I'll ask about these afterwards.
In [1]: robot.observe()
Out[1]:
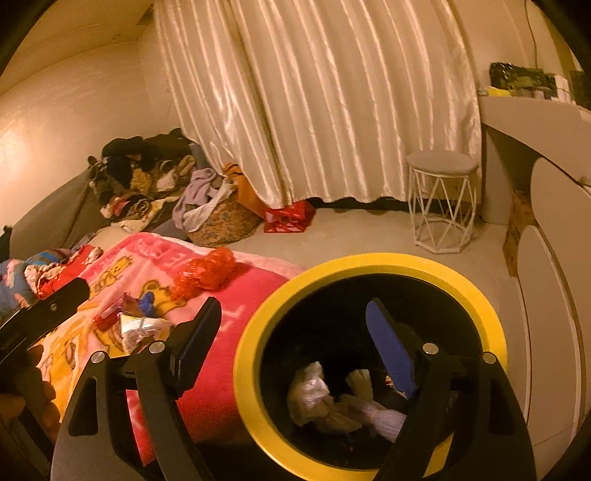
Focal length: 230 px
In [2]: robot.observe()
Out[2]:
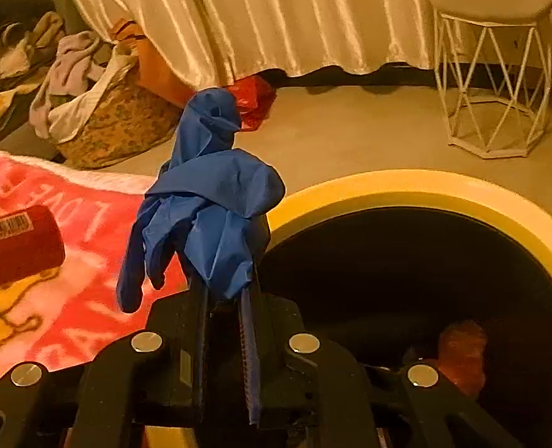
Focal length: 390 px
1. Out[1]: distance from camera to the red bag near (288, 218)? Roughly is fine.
Looking through the camera, the red bag near (288, 218) is about 1.6 m away.
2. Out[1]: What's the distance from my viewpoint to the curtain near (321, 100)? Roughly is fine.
From the lens, the curtain near (321, 100) is about 1.1 m away.
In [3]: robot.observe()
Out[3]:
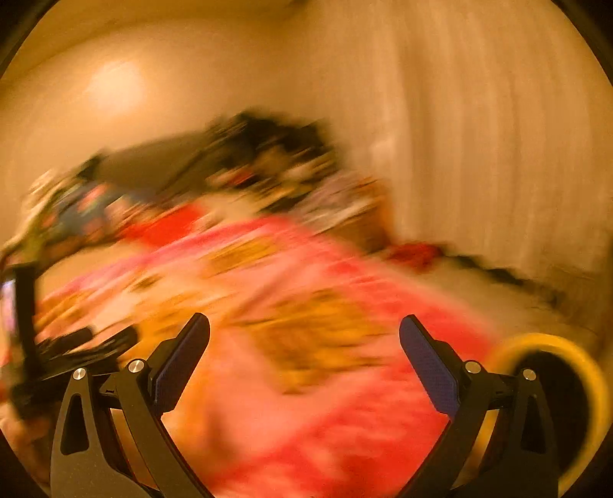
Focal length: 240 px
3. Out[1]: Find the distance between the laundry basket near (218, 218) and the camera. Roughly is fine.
The depth of the laundry basket near (218, 218) is 1.5 m.
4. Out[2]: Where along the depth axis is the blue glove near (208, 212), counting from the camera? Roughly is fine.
In camera coordinates, the blue glove near (208, 212) has a depth of 0.1 m.
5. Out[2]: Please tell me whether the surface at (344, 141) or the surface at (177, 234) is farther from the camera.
From the camera's viewpoint, the farther of the surface at (344, 141) and the surface at (177, 234) is the surface at (344, 141).
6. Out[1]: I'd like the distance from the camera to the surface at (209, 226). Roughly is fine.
From where the picture was taken, the surface at (209, 226) is about 1.5 m away.
